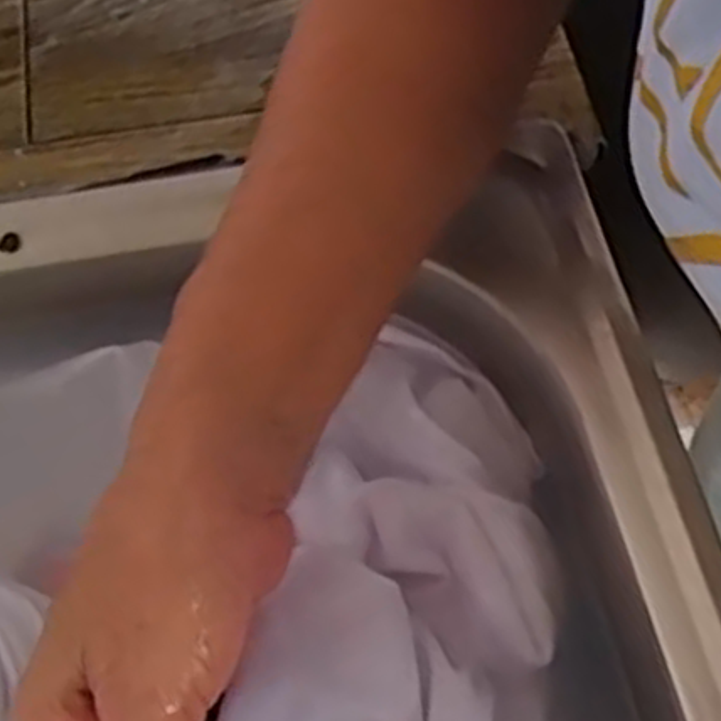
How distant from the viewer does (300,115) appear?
0.32 metres

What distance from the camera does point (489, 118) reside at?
1.165 feet

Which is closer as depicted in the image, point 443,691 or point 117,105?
point 443,691

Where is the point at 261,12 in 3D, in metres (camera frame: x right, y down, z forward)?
(-0.042, -0.147, 0.475)

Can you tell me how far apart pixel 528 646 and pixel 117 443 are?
0.16 metres

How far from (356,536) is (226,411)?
3.33 inches

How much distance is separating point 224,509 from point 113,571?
0.105ft

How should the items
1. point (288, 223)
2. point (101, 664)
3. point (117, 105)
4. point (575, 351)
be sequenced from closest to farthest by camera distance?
1. point (101, 664)
2. point (288, 223)
3. point (575, 351)
4. point (117, 105)

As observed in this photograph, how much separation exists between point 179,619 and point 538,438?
0.18 metres

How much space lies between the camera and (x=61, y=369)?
41.2cm

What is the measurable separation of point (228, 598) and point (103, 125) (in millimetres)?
232

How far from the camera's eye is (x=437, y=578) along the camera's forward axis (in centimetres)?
36.1

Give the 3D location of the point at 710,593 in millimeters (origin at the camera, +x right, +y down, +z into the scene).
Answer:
(100, 67, 323)

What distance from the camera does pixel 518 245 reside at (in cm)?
39.9

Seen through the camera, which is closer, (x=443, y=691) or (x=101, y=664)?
(x=101, y=664)

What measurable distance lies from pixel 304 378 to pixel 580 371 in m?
0.11

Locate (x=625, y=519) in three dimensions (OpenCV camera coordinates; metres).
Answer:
(0.081, 0.049, 0.346)

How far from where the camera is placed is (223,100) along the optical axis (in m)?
0.44

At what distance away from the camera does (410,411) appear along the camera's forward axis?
1.305 ft

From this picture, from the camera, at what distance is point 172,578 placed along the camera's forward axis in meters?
0.27

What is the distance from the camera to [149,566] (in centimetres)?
26.7

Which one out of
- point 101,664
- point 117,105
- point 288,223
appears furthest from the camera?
point 117,105

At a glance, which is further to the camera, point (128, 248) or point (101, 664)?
point (128, 248)
